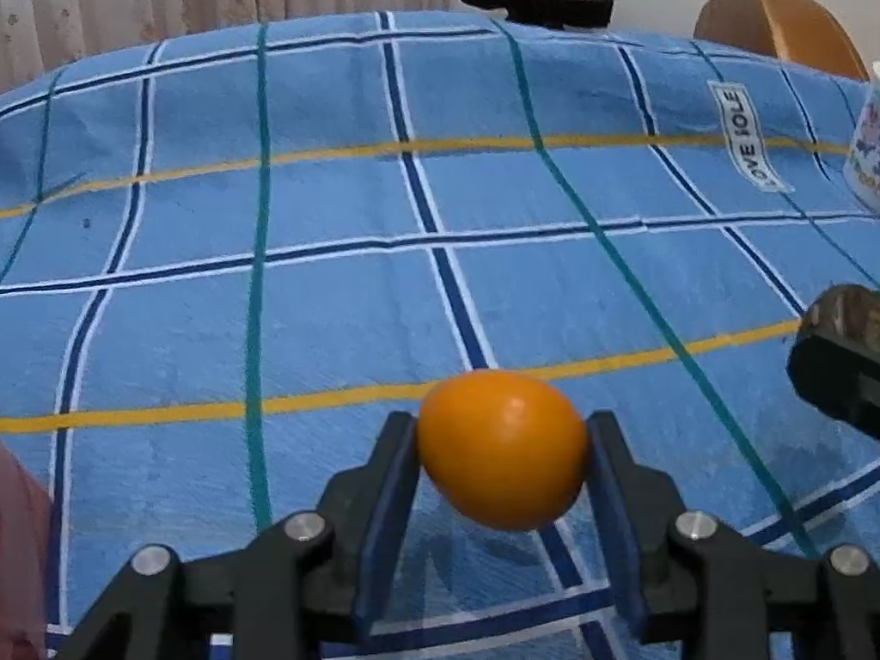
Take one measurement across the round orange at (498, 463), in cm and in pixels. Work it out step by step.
Physical span ≈ 3.3 cm
Edges: (490, 527), (510, 372)
Span in pixels = √((510 − 490)² + (527 − 372)²) = 156 px
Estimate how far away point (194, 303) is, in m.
0.185
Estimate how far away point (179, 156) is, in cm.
24.9
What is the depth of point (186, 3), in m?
0.940
